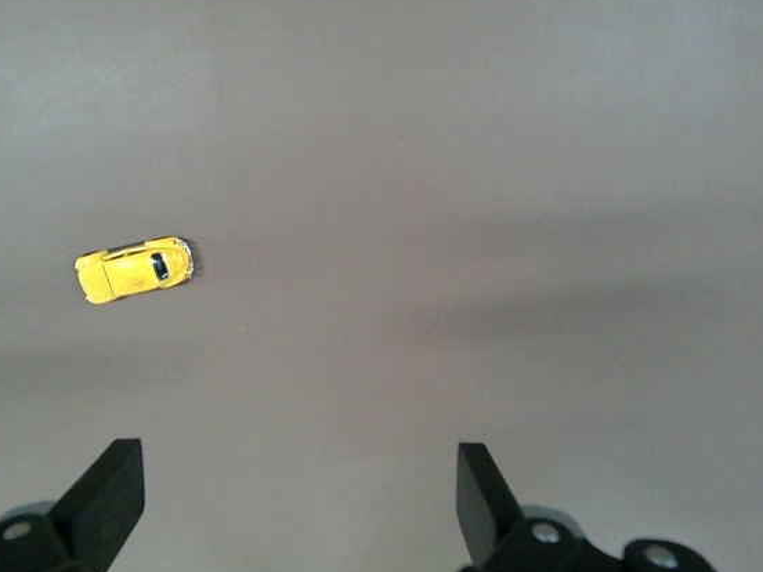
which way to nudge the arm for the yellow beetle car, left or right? left
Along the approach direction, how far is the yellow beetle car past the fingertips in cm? about 32.9 cm
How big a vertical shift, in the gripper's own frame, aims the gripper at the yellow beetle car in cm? 1.8 cm up
